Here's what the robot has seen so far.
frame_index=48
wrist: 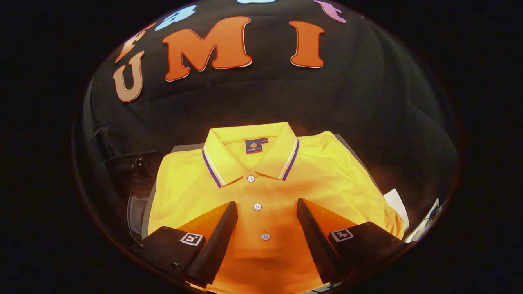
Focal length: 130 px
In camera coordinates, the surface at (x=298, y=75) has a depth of 48.5 cm.
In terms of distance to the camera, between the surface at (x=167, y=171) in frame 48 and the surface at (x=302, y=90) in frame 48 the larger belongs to the surface at (x=302, y=90) in frame 48.
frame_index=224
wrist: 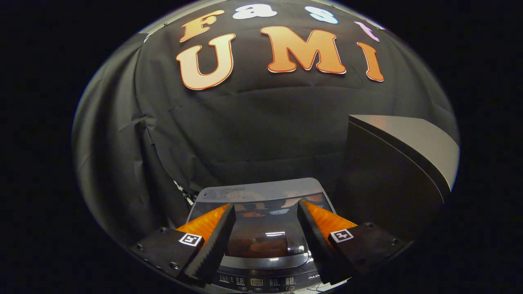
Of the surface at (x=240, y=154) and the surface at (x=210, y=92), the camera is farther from the surface at (x=240, y=154).
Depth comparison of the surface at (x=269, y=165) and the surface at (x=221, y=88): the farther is the surface at (x=269, y=165).
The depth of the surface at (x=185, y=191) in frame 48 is 16.5 cm.
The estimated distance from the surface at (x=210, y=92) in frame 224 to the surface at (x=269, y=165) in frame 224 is 50.0 cm.
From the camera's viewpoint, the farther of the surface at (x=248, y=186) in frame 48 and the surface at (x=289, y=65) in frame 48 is the surface at (x=289, y=65) in frame 48.
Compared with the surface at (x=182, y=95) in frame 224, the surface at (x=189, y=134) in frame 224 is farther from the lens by 11.1 cm.
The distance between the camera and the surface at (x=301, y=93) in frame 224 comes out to 50.4 cm.
